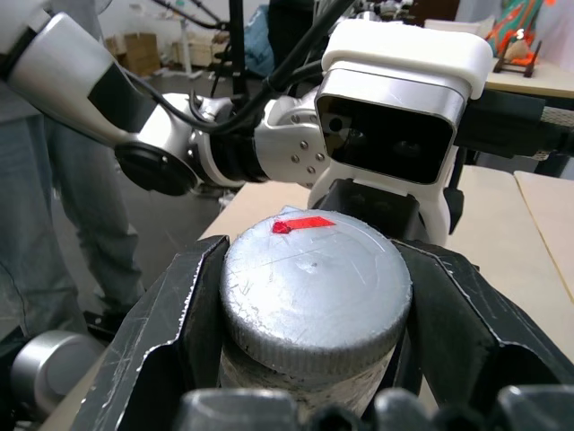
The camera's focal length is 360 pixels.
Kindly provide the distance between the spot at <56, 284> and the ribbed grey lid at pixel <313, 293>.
approx. 100.7 cm
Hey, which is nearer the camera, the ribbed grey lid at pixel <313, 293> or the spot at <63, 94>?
the ribbed grey lid at pixel <313, 293>
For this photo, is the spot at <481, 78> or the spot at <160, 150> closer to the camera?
the spot at <481, 78>
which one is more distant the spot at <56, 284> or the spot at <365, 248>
the spot at <56, 284>
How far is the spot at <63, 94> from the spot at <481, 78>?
approx. 25.5 cm
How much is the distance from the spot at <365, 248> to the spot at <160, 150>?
approx. 20.9 cm
